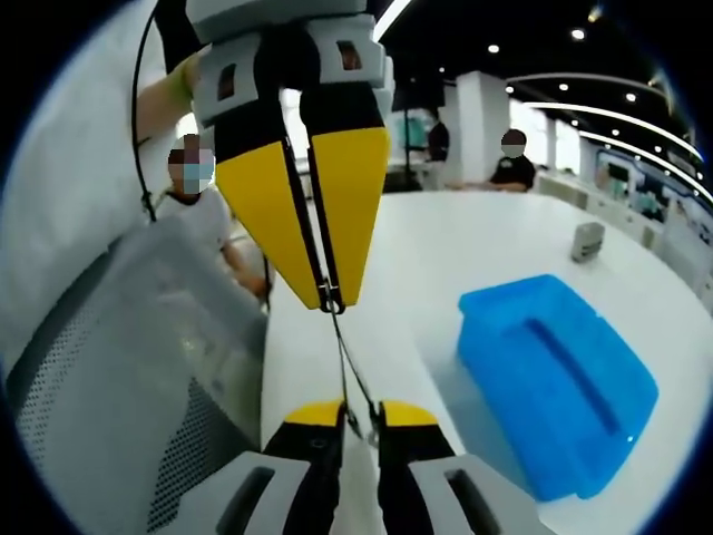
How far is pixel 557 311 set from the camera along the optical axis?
164mm

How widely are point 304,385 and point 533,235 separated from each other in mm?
492

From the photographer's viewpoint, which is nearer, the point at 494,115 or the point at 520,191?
the point at 520,191

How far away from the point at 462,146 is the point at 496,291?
4080 millimetres

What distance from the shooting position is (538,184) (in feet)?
6.99

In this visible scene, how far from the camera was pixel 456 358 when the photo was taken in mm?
178

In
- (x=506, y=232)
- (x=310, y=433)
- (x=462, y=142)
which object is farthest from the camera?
(x=462, y=142)

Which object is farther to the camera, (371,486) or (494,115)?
(494,115)

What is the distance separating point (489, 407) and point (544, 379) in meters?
0.06

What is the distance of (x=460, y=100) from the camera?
269.1cm

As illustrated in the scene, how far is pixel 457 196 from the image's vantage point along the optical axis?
25.72 inches

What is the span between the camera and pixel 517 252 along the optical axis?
1.070ft

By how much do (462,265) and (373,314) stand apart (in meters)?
0.15

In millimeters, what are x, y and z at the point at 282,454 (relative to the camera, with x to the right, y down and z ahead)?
(-24, 53, 57)

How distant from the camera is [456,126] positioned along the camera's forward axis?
328.2 centimetres

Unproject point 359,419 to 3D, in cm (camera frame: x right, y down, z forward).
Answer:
(0.0, 9.2, 14.3)

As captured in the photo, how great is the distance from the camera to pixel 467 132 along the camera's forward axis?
2.90 metres
